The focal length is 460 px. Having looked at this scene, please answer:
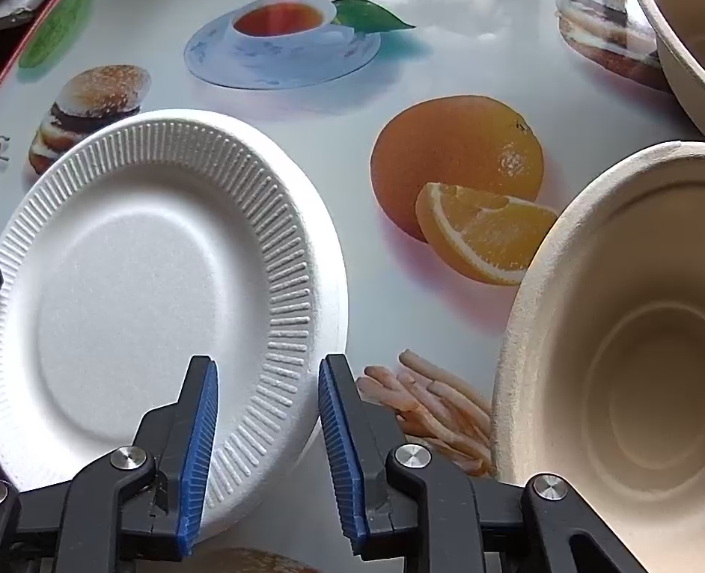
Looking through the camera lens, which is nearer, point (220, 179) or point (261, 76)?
point (220, 179)

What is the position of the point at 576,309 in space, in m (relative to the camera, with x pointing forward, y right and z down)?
(0.115, 0.062, 0.007)

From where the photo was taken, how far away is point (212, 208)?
0.16 meters

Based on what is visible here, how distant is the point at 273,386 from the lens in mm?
136

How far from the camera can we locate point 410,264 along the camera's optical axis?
0.515ft

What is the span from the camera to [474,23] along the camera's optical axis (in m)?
0.18

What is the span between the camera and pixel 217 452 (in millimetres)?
135

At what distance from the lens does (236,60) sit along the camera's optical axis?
20.3 cm

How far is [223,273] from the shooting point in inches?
6.17

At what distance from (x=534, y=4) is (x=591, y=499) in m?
0.20

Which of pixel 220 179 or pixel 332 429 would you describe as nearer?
pixel 332 429

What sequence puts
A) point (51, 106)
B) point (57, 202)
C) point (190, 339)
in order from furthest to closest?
1. point (51, 106)
2. point (57, 202)
3. point (190, 339)

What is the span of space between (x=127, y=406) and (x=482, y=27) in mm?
214

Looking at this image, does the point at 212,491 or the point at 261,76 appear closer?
the point at 212,491

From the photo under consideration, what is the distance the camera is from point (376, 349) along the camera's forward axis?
0.15m

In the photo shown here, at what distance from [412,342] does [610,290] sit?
0.07m

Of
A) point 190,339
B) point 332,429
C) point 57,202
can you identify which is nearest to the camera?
point 332,429

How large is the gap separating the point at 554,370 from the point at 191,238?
131mm

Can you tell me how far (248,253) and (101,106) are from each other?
15.7cm

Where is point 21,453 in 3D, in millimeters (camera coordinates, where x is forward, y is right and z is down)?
(144, -131, 73)

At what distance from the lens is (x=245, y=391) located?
140 millimetres

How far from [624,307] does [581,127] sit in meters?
0.07

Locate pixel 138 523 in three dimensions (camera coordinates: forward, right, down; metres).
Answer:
(0.062, -0.032, 0.039)
